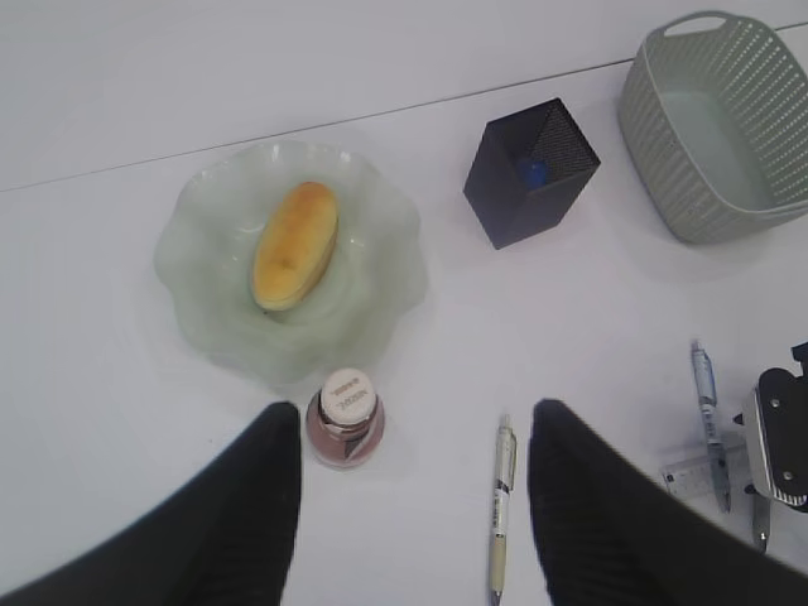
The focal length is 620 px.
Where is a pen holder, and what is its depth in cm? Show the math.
Location: (537, 160)
Opposite edges: (469, 203), (585, 138)
Span in the image = √((585 − 469)² + (203 − 138)²) = 133 px
Physical span ≈ 12.2 cm
Depth = focal length × physical span / span in the image = 620 × 12.2 / 133 = 56.9 cm
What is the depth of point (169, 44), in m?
0.64
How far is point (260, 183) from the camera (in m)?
0.55
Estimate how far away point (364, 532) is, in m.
0.48
